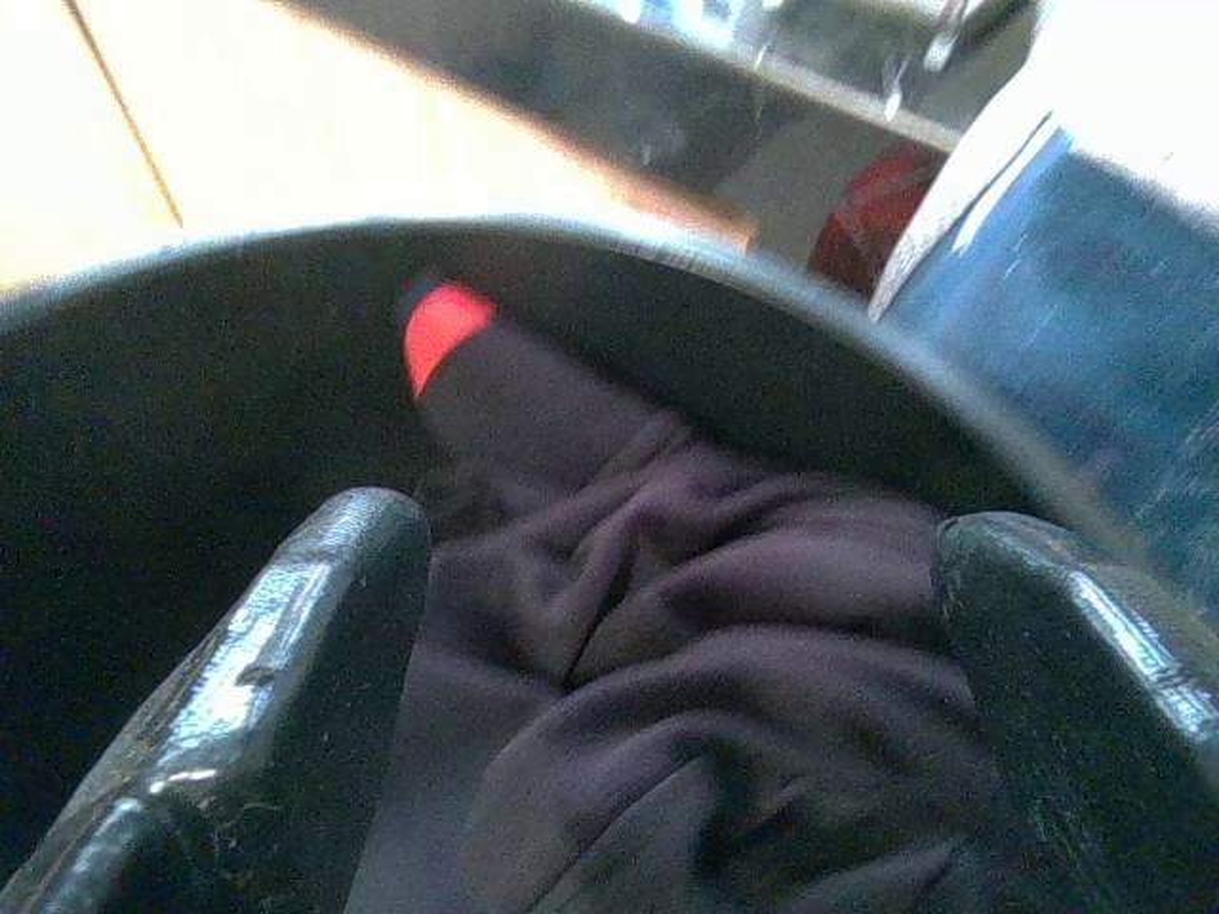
The red tag — depth? Measure in millimetres. No need to be exact. Digits only. Answer: 220
real length of the red tag? Measure in millimetres. No need to be exact. Digits only. Answer: 29
